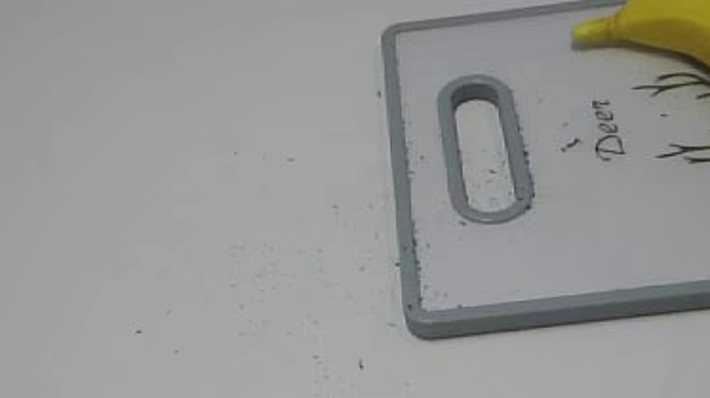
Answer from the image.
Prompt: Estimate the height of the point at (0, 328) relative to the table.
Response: 0.0cm

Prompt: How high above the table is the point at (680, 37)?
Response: 2.0cm

